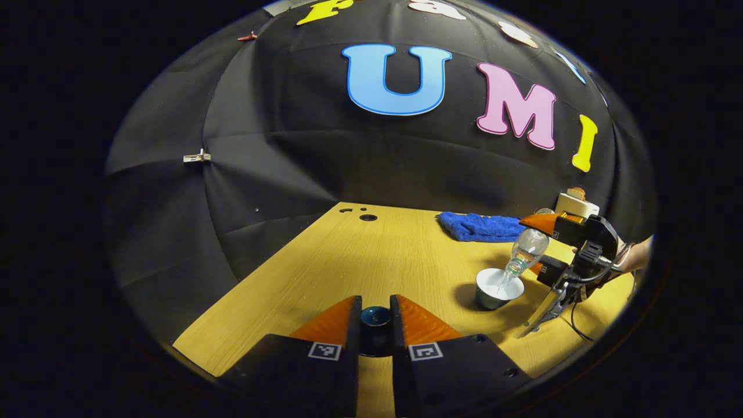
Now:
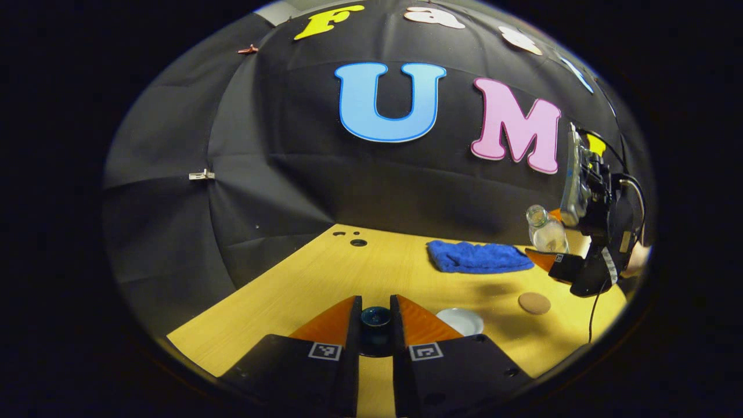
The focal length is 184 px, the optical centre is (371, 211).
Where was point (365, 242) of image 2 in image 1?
[375, 217]
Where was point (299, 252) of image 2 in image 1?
[309, 230]
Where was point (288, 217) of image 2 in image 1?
[291, 198]
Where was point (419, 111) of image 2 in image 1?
[428, 88]
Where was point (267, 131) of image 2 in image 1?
[267, 109]
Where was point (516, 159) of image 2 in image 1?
[518, 135]
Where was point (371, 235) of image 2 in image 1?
[380, 210]
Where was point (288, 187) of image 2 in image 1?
[290, 165]
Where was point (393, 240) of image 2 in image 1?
[402, 214]
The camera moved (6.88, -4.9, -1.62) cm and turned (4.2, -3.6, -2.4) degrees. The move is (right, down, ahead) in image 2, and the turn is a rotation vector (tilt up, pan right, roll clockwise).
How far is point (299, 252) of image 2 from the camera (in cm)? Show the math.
Same point in image 1: (309, 230)
Lens distortion: too large to triangulate
Estimated depth ≈ 49.1 cm
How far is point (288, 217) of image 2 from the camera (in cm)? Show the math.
Same point in image 1: (291, 198)
Lens distortion: small
Without the rotation = (291, 198) rotated by (-4.2, 3.6, 2.4) degrees = (305, 209)
Disparity in x = 305 - 288 = 17 px
Pixels from centre = 305 - 371 = -66 px
Depth = (focal length × move right - pixels from centre × move ahead) / disparity = (184 × 6.88 - (-66) × (-1.62)) / 17 = (1265.92 - 106.92) / 17 = 1159 / 17 = 68.2 cm
